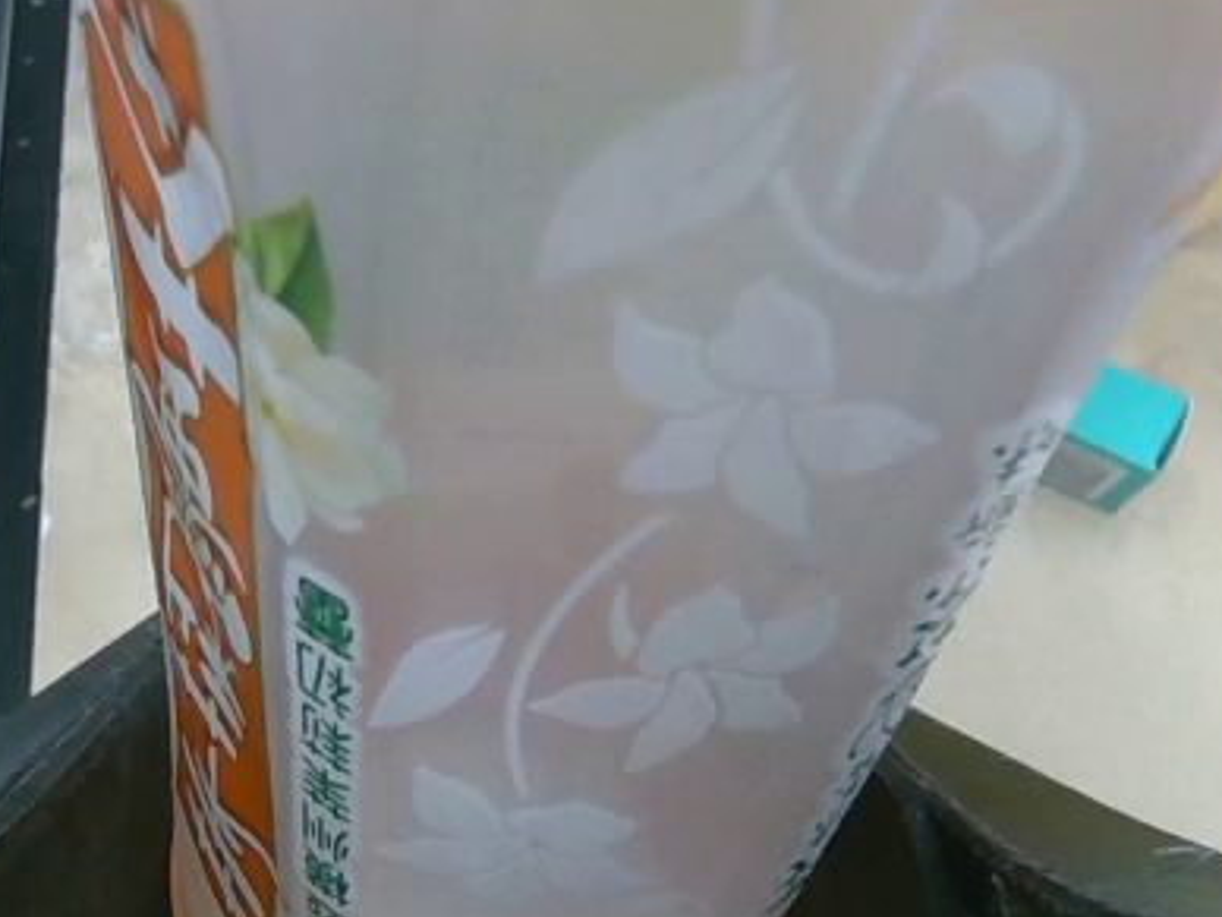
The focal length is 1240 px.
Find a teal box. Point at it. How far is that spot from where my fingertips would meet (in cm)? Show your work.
Where the fingertips would meet: pixel (476, 638), depth ≈ 14.9 cm
Teal box: pixel (1132, 420), depth ≈ 50.7 cm
Forward = object depth - fingertip depth = 50.7 - 14.9 = 35.8 cm
Right of the fingertips ≈ 26.7 cm
Down from the fingertips ≈ -4.6 cm
Straight-line distance = √(forward² + right² + down²) = √(35.8² + 26.7² + (-4.6)²) = 44.9 cm
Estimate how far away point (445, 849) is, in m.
0.081
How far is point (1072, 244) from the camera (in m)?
0.053
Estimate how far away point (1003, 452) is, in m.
0.061
